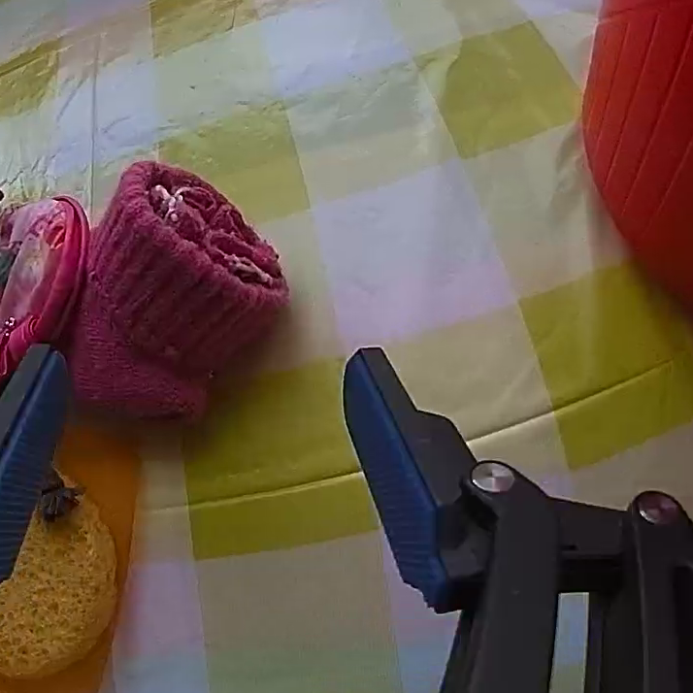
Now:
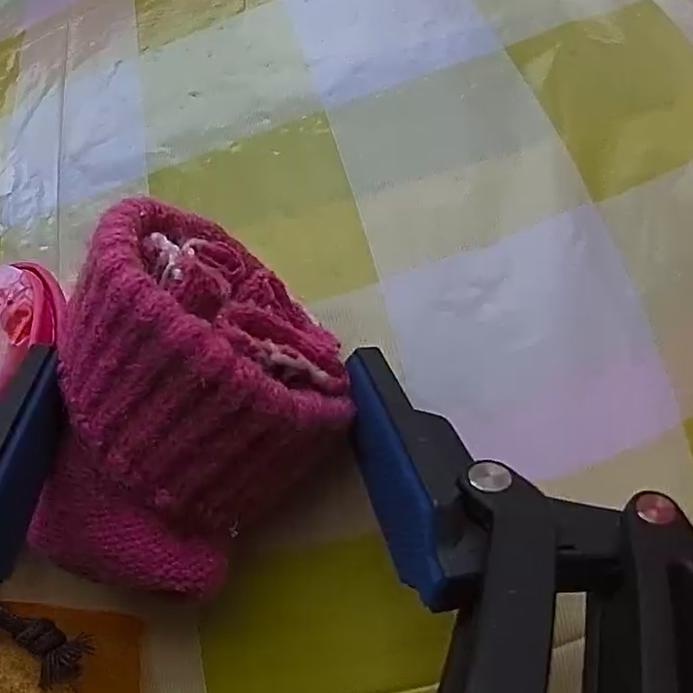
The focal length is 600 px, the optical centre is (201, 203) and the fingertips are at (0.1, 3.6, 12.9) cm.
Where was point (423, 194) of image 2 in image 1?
[344, 153]
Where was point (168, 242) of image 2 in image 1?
[166, 192]
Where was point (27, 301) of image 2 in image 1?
[62, 220]
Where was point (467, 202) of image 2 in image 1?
[373, 158]
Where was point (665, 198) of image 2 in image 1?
[515, 159]
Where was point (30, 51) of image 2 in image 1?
[68, 53]
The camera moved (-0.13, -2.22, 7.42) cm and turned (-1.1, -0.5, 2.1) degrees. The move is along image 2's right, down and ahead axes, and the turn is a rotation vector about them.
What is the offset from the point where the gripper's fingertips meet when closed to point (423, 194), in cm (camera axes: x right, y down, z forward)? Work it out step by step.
Match in image 1: (344, 153)
Lens distortion: too large to triangulate
Estimated depth ≈ 14.2 cm
Right of the camera ≈ 5.5 cm
Down from the camera ≈ -0.2 cm
Offset = (right, down, depth) - fingertips = (5.5, -0.2, 14.2) - (0.1, 3.6, 12.9) = (5.4, -3.8, 1.3) cm
Would the fingertips close on that exact spot? no
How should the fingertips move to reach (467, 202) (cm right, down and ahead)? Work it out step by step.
Match in image 1: (373, 158)
Lens distortion: too large to triangulate
Estimated depth ≈ 13.6 cm
Right of the camera ≈ 6.5 cm
Down from the camera ≈ 0.0 cm
Offset = (right, down, depth) - fingertips = (6.5, 0.0, 13.6) - (0.1, 3.6, 12.9) = (6.4, -3.6, 0.7) cm
Would the fingertips close on that exact spot? no
